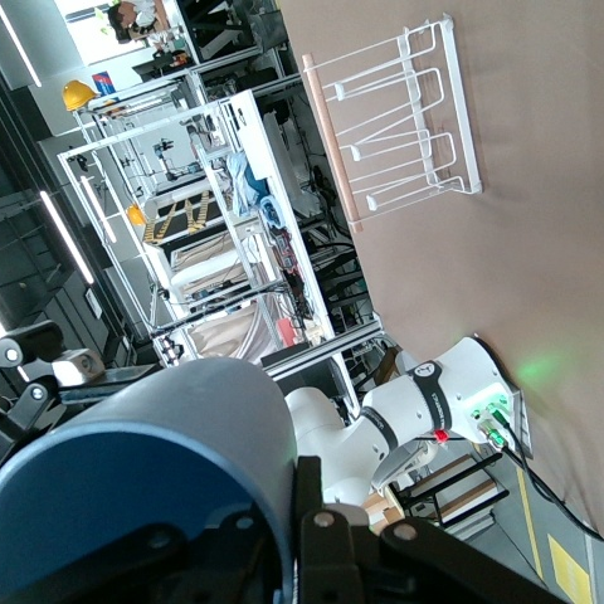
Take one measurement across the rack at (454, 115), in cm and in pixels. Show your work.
True size ~ 21.9 cm
Edge pixels: (325, 145), (466, 104)
Size in the image = sqrt((466 - 325)**2 + (145 - 104)**2) = 147 px
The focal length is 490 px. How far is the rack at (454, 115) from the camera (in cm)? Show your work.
Depth = focal length * true size / size in the image = 490 * 21.9 / 147 = 73.0 cm
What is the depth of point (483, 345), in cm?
92.0
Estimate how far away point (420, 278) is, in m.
1.110
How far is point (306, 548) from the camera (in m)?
0.105
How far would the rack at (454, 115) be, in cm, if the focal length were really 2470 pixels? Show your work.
Depth = focal length * true size / size in the image = 2470 * 21.9 / 147 = 368.0 cm
